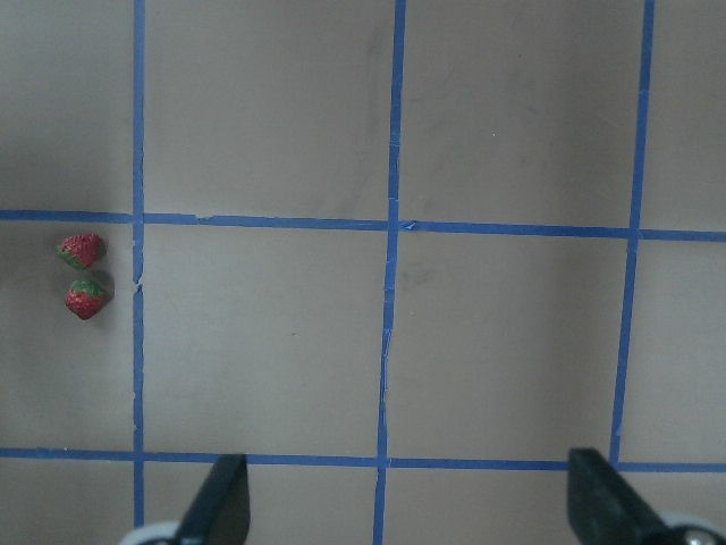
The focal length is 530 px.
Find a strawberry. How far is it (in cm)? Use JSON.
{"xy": [86, 298], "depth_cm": 48.0}
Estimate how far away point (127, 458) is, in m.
0.523
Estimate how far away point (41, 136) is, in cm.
49.3
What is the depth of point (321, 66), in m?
0.492
